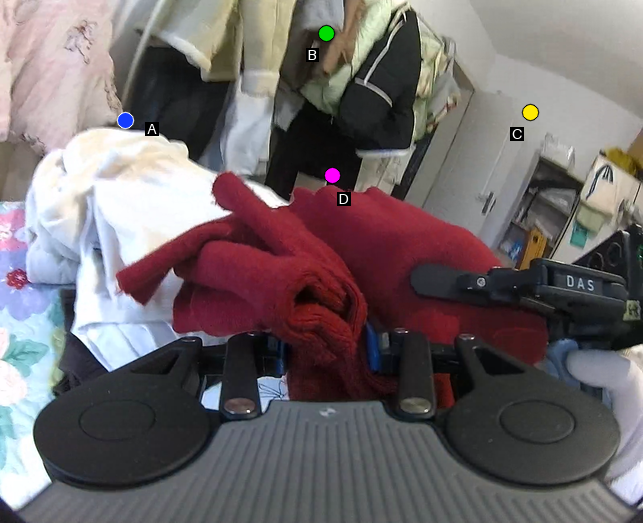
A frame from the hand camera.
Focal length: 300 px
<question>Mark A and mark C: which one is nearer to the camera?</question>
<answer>Mark A.</answer>
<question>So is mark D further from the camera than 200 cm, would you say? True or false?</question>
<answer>False.</answer>
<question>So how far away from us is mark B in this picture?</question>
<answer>79.2 cm.</answer>
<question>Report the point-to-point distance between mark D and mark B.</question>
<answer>69.6 cm.</answer>
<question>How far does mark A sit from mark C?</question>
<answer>288.8 cm.</answer>
